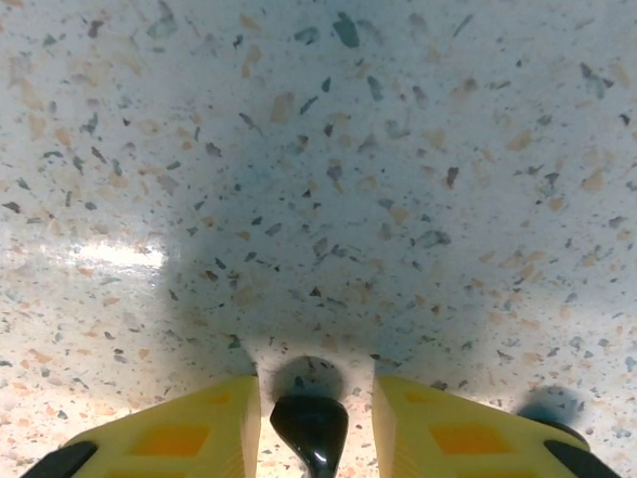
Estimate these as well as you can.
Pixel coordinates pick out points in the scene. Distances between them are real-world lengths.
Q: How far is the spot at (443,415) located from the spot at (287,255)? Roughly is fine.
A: 4 centimetres
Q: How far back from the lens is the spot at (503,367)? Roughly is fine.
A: 9 centimetres
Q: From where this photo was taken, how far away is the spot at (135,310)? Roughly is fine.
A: 8 centimetres
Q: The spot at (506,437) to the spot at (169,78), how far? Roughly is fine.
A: 8 centimetres
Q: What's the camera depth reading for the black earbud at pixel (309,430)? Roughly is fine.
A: 9 centimetres
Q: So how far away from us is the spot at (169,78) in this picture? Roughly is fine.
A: 6 centimetres
